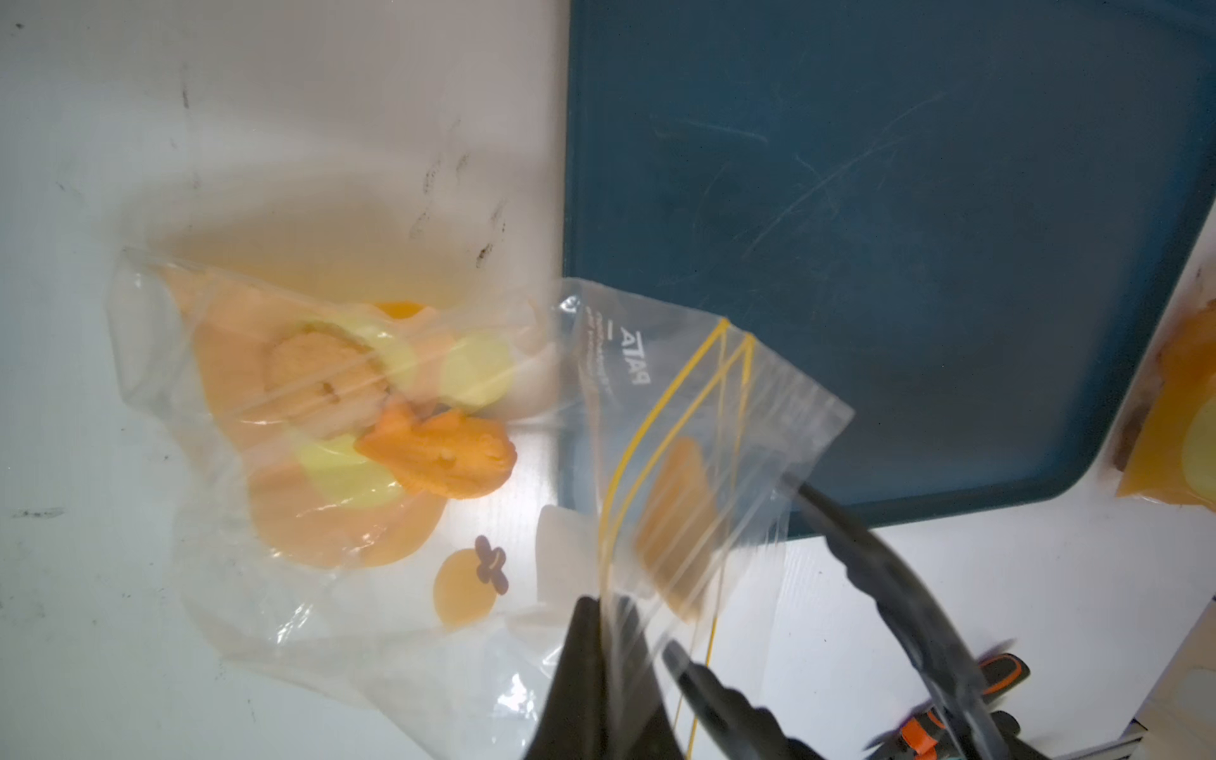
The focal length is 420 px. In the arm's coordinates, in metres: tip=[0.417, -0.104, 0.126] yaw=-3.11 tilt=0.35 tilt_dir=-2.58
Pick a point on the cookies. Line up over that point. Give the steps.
Cookies: pixel (434, 453)
Where the gripper would land: (537, 435)
Error right in the picture ≈ -0.041 m
Error up in the picture ≈ 0.003 m
Picture right, in the arm's axes = (cos(yaw), sin(yaw)) = (cos(-3.11), sin(-3.11)) = (-1.000, -0.032)
Picture up, in the arm's axes = (-sin(yaw), cos(yaw)) = (0.032, -1.000)
Move = error right · picture right + error up · picture up = -0.041 · (-1.000, -0.032) + 0.003 · (0.032, -1.000) = (0.041, -0.002) m
New position = tip + move = (0.417, -0.104) + (0.041, -0.002) = (0.458, -0.106) m
Length of the move = √(0.041² + (-0.002)²) = 0.041 m
Lined up already (within 0.02 m)? 0.041 ≥ 0.02, so no
